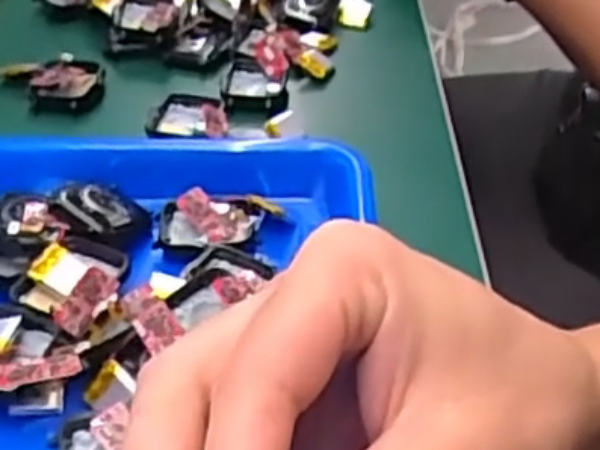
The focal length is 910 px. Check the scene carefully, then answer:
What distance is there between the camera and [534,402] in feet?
0.685

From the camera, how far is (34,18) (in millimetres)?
630

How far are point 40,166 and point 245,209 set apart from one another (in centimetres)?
10.5

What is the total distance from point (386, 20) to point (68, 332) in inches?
13.54

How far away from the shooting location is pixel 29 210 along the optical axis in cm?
41.1

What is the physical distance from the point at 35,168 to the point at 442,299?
0.302 m

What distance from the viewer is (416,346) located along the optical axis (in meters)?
0.203

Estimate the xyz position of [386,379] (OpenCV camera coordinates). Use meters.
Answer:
(0.019, 0.035, 0.202)

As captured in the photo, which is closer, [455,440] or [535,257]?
[455,440]

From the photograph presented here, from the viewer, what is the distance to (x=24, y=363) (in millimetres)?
342

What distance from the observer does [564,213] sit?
70.6cm

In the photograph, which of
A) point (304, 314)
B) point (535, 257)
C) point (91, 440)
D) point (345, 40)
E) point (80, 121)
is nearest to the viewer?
point (304, 314)

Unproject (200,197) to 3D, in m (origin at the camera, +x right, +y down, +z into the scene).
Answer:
(-0.046, -0.013, 0.434)

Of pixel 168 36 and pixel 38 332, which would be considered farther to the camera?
pixel 168 36

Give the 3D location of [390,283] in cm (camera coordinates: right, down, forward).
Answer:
(2.1, 1.3, 20.4)

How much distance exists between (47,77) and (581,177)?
395mm

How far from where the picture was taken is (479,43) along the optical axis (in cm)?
186.1

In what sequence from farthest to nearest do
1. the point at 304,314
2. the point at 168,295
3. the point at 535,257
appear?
the point at 535,257 > the point at 168,295 > the point at 304,314

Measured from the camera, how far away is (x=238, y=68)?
0.556 meters

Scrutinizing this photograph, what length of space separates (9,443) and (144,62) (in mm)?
297

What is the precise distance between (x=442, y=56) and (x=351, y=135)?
4.647ft

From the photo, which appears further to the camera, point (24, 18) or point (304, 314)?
point (24, 18)

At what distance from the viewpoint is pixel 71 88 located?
21.96 inches
